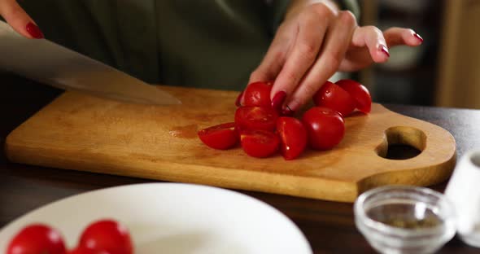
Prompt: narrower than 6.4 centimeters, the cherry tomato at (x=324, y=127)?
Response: yep

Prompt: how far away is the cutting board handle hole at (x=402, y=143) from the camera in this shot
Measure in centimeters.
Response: 66

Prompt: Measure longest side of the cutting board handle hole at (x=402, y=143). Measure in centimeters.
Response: 4

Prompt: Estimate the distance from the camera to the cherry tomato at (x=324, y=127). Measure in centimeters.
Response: 61

